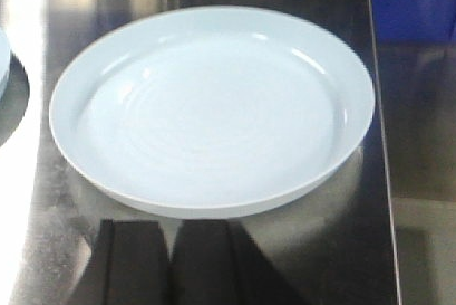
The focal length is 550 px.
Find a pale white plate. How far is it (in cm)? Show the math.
Location: (213, 111)
Edges: (49, 112), (372, 112)
Size in pixels = 372 - 49 = 323 px
True size ≈ 18.0 cm
Distance = focal length × true size / size in pixels = 550 × 18.0 / 323 = 30.7 cm
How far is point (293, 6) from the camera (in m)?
0.420
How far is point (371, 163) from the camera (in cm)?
29.2
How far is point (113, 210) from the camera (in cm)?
28.5
